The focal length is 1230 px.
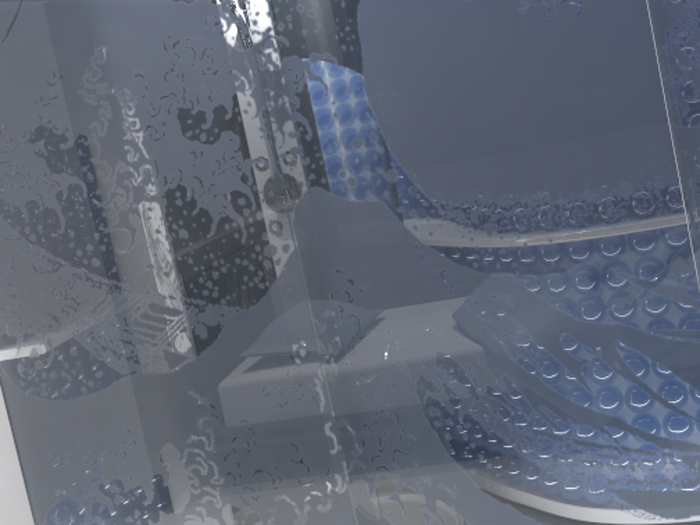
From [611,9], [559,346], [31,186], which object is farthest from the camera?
[31,186]

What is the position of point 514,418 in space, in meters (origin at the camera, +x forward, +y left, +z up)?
(3.46, -0.46, -0.43)

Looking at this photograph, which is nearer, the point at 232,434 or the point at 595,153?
the point at 595,153

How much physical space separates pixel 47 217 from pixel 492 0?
146 centimetres

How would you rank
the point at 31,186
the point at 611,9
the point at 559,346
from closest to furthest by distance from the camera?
the point at 611,9 → the point at 559,346 → the point at 31,186

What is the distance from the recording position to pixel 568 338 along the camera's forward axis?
3.38m

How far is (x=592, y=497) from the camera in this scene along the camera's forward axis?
3.46 meters

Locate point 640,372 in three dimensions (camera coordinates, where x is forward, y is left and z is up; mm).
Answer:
(3363, -788, -298)

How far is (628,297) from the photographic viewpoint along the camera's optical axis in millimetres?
3330

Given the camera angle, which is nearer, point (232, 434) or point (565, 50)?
point (565, 50)

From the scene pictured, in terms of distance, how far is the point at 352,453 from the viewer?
3.59m

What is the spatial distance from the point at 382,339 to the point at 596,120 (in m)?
0.85

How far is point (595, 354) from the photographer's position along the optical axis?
133 inches

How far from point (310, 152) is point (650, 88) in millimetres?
936

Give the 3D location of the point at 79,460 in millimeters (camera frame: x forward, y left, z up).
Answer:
(3805, 830, -606)

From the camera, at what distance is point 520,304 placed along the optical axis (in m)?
3.40

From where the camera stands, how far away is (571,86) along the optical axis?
3251mm

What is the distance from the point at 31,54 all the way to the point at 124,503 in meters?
1.39

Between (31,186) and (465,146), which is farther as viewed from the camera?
(31,186)

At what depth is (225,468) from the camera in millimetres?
3706

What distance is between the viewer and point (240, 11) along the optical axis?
342 cm

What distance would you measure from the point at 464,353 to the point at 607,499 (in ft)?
1.84

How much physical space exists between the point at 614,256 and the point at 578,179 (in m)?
0.23
